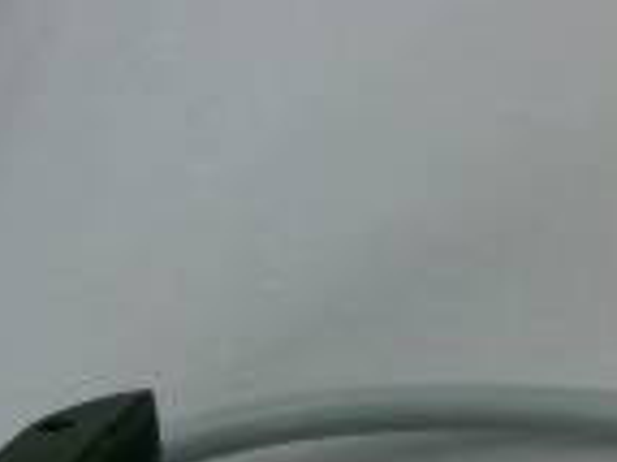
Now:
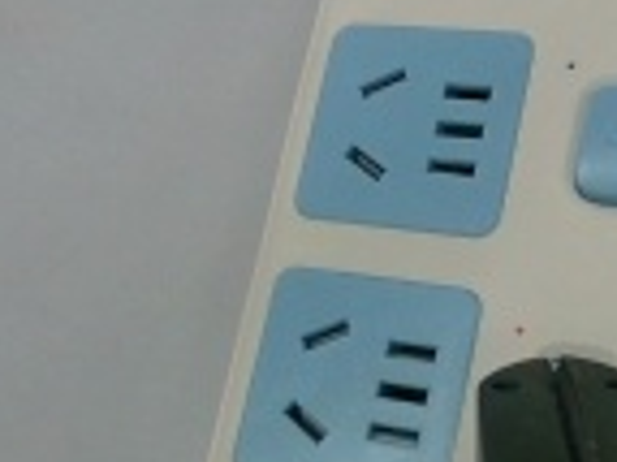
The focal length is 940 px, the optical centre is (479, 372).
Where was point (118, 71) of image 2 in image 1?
out of view
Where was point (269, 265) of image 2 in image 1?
out of view
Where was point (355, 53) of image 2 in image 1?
out of view
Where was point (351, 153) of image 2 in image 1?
out of view
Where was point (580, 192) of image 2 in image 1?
out of view
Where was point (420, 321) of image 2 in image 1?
out of view
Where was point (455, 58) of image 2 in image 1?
out of view
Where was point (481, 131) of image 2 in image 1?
out of view
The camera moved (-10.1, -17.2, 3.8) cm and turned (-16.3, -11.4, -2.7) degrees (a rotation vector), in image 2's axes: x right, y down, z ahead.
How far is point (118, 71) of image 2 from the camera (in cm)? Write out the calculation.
Match in image 1: out of view, so can't triangulate
Depth by eye: about 20.3 cm
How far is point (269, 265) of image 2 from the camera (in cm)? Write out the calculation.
Match in image 1: out of view, so can't triangulate
Depth by eye: about 14.9 cm
